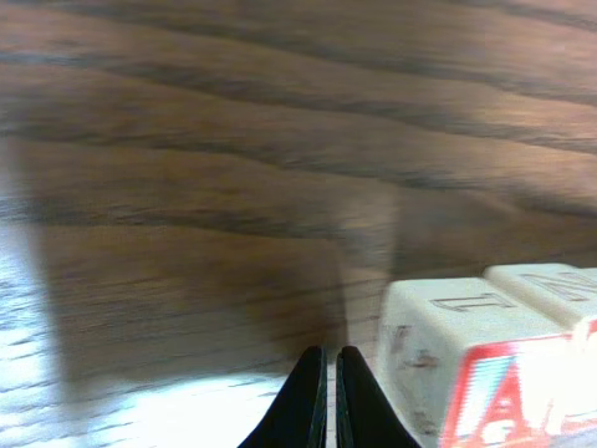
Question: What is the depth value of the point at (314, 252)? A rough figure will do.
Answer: 4 in

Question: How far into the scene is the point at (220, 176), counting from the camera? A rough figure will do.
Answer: 3 in

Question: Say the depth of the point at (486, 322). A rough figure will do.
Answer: 3 in

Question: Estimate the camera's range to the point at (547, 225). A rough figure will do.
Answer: 4 in

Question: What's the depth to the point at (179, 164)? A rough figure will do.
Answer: 3 in

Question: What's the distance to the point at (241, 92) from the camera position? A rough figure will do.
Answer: 3 in

